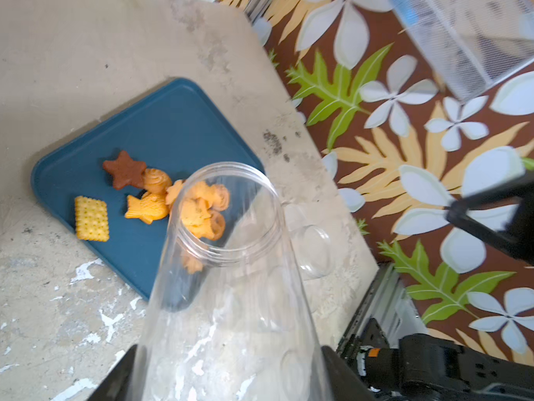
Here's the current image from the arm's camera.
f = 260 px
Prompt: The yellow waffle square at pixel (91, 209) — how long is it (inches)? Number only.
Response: 1.8

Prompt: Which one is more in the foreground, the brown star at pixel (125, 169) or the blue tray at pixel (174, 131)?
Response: brown star

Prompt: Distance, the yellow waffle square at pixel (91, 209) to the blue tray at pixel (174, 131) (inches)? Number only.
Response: 7.0

